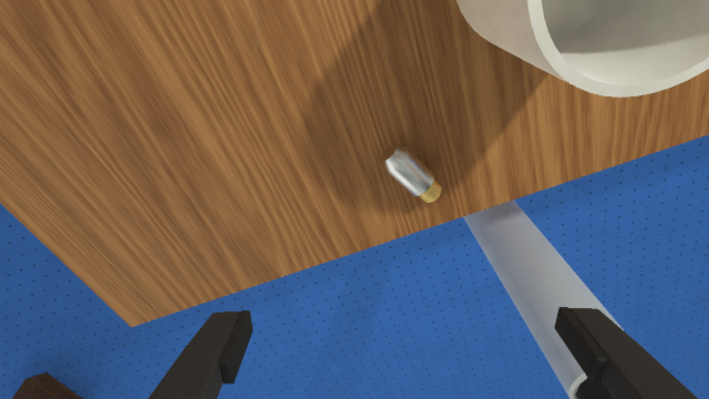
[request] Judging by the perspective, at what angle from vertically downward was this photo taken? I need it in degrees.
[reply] 32 deg
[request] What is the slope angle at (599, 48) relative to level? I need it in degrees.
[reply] 89 deg
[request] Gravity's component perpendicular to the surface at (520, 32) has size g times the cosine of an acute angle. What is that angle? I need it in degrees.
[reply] 89 deg
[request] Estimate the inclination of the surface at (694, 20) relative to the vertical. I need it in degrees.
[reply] 1 deg
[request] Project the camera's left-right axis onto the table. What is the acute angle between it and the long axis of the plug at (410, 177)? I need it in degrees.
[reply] 45 deg
